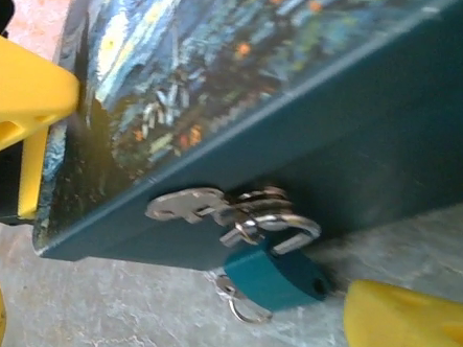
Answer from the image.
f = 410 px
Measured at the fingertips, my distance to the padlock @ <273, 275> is 0.04 metres.
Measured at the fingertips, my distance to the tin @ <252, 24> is 0.06 metres.
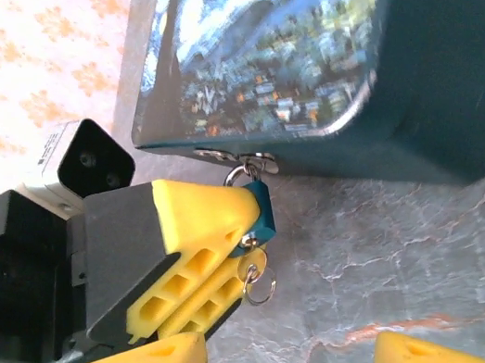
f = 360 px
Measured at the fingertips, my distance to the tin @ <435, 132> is 0.07 metres.
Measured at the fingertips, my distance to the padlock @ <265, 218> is 0.06 metres.
